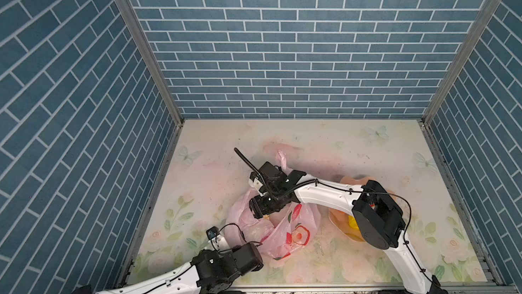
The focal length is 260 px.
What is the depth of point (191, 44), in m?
0.98
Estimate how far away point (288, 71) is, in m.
1.07
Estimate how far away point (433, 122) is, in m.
1.24
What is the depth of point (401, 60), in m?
1.03
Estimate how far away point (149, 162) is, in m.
1.03
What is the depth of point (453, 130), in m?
1.09
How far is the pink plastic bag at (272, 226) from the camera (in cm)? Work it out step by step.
Actual span ≈ 28.3 cm
Edge pixels: (227, 216), (317, 237)
Span in pixels = sqrt((317 - 227)^2 + (237 - 216)^2) = 92 px
Distance = focal length * actual span / span in pixels = 260 * 28.3 / 92 = 80.0 cm
